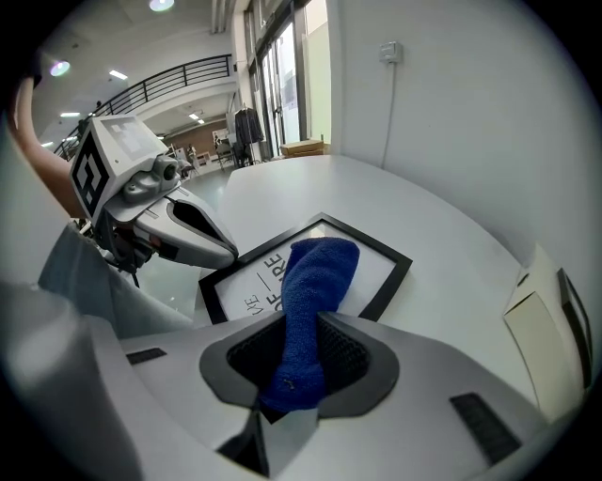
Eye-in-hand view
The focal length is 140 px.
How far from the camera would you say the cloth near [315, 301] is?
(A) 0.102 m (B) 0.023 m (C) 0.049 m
A
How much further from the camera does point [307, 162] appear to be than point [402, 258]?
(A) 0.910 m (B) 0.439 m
B
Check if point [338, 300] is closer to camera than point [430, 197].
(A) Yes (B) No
A
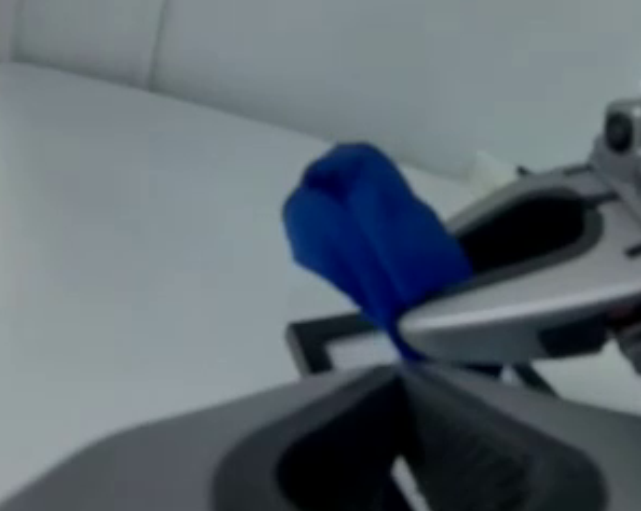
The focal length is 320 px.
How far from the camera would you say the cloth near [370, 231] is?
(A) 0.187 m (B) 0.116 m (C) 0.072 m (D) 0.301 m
B
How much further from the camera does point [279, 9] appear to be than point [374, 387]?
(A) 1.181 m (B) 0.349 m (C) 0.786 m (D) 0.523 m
B
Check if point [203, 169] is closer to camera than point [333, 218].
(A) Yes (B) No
B
